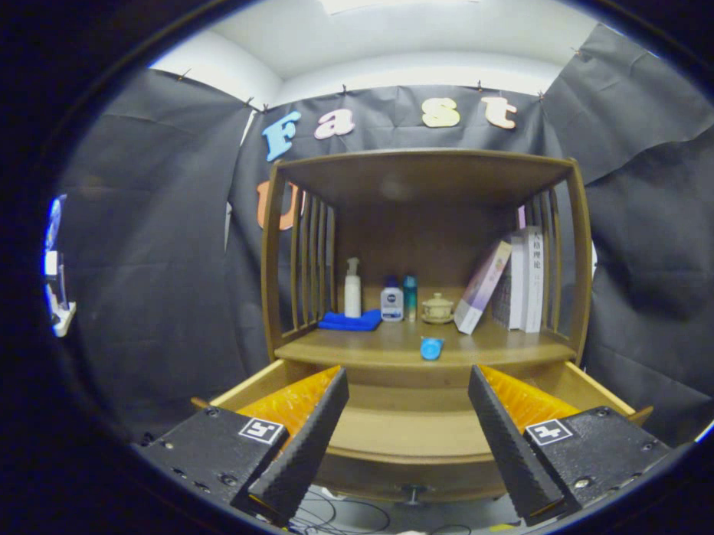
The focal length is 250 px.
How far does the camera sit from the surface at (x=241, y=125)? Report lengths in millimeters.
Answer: Its depth is about 1094 mm.
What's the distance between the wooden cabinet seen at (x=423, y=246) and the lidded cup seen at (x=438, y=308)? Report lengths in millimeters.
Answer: Best guess: 213 mm.
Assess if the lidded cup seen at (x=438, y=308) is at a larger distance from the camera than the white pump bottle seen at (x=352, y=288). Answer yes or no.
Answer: No.
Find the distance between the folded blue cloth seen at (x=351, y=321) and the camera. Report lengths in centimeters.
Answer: Close to 57 cm.
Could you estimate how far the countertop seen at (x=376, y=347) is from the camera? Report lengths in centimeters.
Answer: 44 cm, roughly.
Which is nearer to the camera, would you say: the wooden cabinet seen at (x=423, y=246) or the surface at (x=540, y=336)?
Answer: The closer one is the surface at (x=540, y=336).
